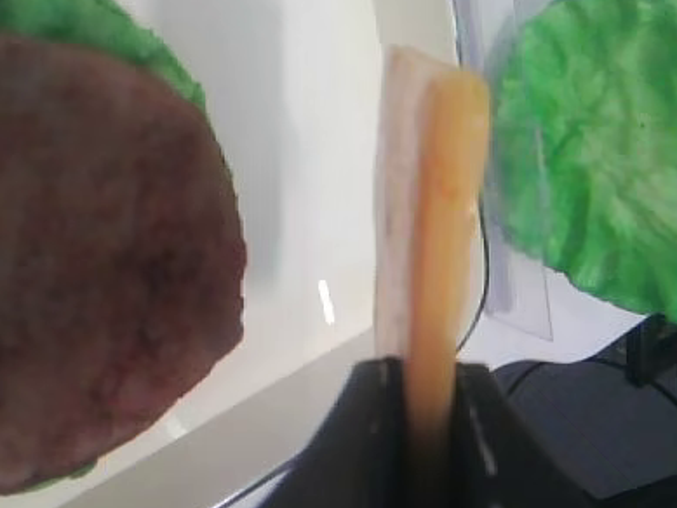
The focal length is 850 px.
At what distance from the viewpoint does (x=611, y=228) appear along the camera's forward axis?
0.290m

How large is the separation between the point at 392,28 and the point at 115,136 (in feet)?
0.353

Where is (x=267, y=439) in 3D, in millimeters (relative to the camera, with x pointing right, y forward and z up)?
(-20, 250, -52)

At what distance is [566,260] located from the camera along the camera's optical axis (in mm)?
309

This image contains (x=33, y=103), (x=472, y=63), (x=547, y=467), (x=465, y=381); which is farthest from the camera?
(x=472, y=63)

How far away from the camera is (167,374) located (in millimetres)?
189

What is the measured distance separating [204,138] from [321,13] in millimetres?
77

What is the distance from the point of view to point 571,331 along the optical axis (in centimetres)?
34.4

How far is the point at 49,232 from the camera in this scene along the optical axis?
6.57 inches

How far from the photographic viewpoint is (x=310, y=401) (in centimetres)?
26.0

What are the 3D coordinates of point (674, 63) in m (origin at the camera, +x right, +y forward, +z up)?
(0.100, 0.245, 0.057)

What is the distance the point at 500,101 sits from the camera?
0.277 m

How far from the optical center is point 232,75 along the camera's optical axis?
0.228 m

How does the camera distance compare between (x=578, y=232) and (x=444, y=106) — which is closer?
(x=444, y=106)

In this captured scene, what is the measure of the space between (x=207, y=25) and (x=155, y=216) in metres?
0.067

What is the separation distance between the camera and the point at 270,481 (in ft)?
0.847

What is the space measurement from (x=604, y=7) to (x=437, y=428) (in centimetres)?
19.6

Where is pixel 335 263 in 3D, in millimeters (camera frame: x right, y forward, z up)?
(-1, 266, -3)

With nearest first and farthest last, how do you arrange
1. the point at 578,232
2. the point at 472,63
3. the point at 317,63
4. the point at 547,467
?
the point at 547,467, the point at 317,63, the point at 472,63, the point at 578,232

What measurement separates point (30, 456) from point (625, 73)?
19.7cm

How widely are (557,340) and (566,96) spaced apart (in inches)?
4.29

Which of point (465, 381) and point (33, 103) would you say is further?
point (33, 103)

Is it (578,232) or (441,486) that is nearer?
(441,486)
